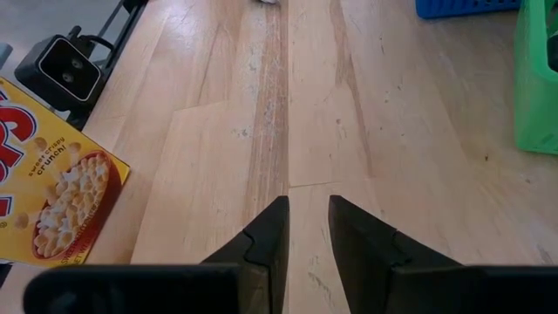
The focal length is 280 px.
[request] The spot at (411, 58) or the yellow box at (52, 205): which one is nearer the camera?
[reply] The yellow box at (52, 205).
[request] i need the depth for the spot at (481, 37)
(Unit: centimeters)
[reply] About 18.4 centimeters.
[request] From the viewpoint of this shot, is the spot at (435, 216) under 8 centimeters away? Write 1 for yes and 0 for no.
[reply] 0
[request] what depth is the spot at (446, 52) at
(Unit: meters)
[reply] About 0.185 meters.
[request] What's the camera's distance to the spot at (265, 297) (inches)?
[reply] About 2.0 inches.
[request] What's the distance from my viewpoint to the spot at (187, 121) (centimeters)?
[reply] About 21.4 centimeters.
